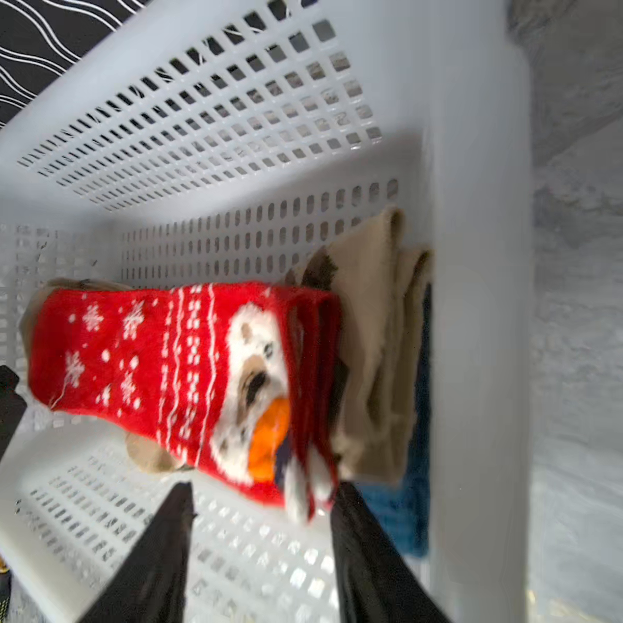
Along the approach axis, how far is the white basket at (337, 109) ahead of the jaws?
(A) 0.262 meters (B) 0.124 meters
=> B
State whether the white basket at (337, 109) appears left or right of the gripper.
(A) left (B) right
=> B
